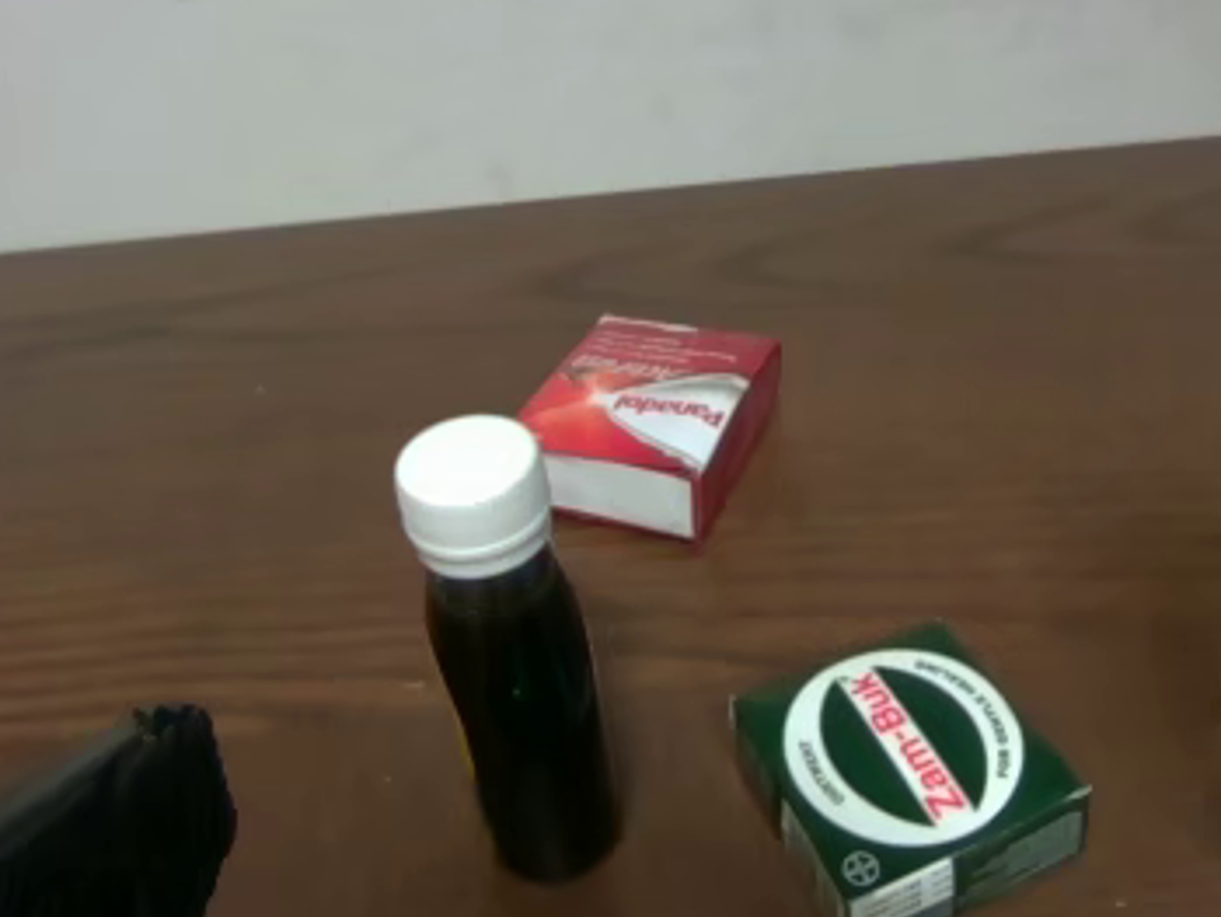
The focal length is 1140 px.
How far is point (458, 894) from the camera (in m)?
0.27
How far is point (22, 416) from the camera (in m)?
0.46
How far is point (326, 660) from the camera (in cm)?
33.4
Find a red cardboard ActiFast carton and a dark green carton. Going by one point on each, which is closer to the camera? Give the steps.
Red cardboard ActiFast carton: pixel (643, 416), depth ≈ 37.2 cm
Dark green carton: pixel (922, 800), depth ≈ 25.0 cm
Depths: 25.0 < 37.2
Closer to the camera: dark green carton
